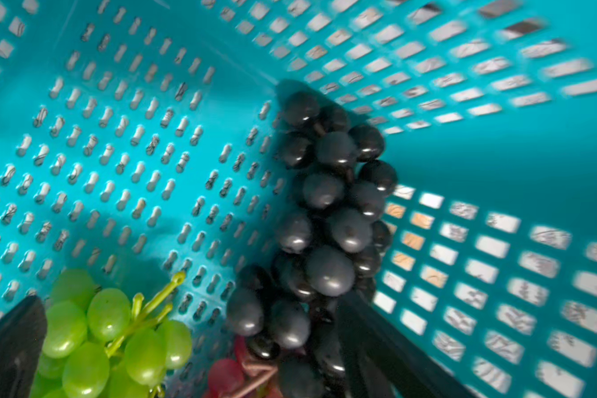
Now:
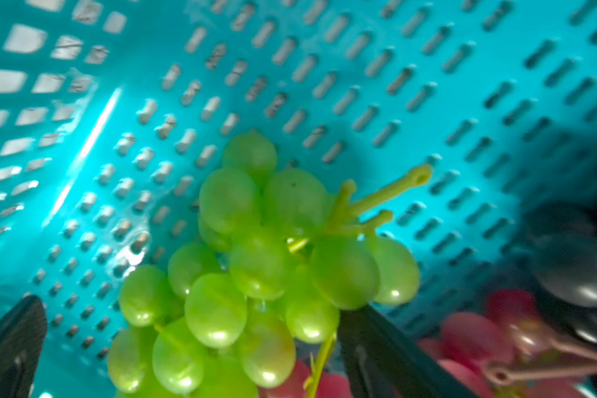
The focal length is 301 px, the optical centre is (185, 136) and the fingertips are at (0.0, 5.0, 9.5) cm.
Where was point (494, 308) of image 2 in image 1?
[235, 350]
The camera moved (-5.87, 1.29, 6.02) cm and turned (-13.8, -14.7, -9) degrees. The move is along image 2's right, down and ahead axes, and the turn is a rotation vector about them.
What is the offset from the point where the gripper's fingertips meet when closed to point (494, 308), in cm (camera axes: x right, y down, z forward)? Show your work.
In image 1: (235, 350)
Lens distortion: small
Without the rotation = (235, 350) rotated by (13.8, 14.7, 9) degrees = (280, 274)
Disparity in x = 280 - 494 = -214 px
Pixels from centre = 280 - 185 = 95 px
Depth = (focal length · move right - pixels from centre · move ahead) / disparity = (301 · (-5.87) - 95 · 6.02) / (-214) = (-1766.87 - 571.9) / (-214) = -2338.77 / (-214) = 10.9 cm
Right of the camera ≈ 11.3 cm
Down from the camera ≈ 5.9 cm
From the fingertips = (right, down, depth) - fingertips = (11.3, 5.9, 10.9) - (0.0, 5.0, 9.5) = (11.3, 0.9, 1.4) cm
Would closing now pinch that exact spot? no
